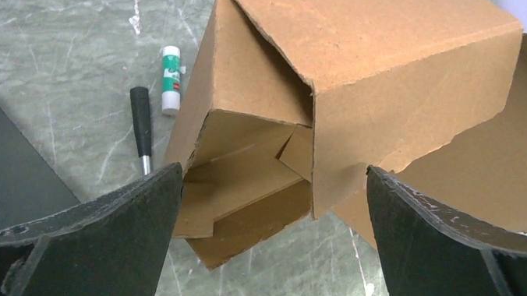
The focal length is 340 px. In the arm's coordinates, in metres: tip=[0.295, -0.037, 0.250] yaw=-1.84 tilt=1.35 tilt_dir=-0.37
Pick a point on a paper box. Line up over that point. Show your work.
Paper box: at (352, 68)
Spot straight below the gripper: (192, 234)
Error right in the picture ≈ 0.014 m
Error up in the picture ≈ 0.031 m
Picture right, in the arm's axes = (cos(yaw), sin(yaw)) = (cos(-1.84), sin(-1.84)) = (-0.266, -0.964)
Picture up, in the arm's axes = (-sin(yaw), cos(yaw)) = (0.964, -0.266)
Move = error right * picture right + error up * picture up = 0.014 * (-0.266, -0.964) + 0.031 * (0.964, -0.266) = (0.026, -0.022) m
Goal = tip + move = (0.295, -0.037) + (0.026, -0.022) = (0.321, -0.059) m
Distance to move = sqrt(0.026^2 + (-0.022)^2) = 0.034 m
Lined up before moving (within 0.02 m)? 0.034 >= 0.02, so no
